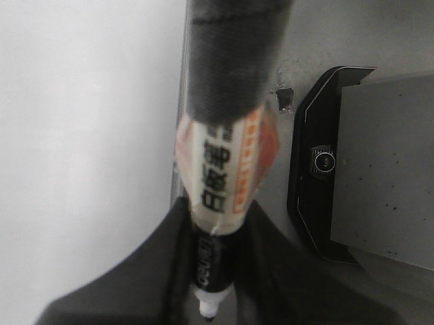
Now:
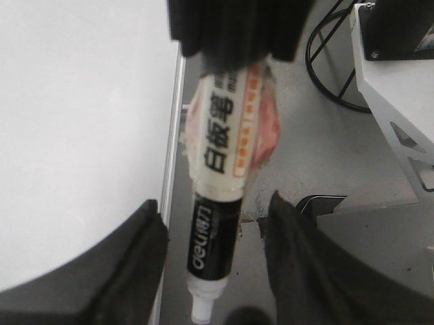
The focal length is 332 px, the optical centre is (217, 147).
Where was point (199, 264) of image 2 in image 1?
moved
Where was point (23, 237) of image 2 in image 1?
[32, 81]
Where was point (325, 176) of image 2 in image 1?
[356, 45]
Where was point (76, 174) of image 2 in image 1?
[82, 11]
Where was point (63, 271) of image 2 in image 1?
on the gripper
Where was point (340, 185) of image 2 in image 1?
[370, 56]
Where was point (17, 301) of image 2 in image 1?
on the gripper
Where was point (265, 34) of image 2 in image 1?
moved
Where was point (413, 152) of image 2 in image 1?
out of view
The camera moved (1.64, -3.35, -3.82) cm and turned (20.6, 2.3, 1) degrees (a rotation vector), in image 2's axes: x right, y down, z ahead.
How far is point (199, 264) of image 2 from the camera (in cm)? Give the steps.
Match in image 1: it moved, so can't triangulate
Depth ≈ 10.7 cm
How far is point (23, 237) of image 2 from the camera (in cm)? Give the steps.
Match in image 1: (32, 81)
Lens distortion: small
Without the rotation = (32, 81) rotated by (-20.6, -2.3, -1) degrees = (15, 205)
Parallax in y = 205 - 237 = -32 px
Pixels from centre = 205 - 147 = 58 px
Depth = (focal length * move down - pixels from centre * move ahead) / parallax = (332 * (-3.35) - 58 * (-3.82)) / (-32) = (-1112.2 - (-221.56)) / (-32) = -890.64 / (-32) = 27.8 cm
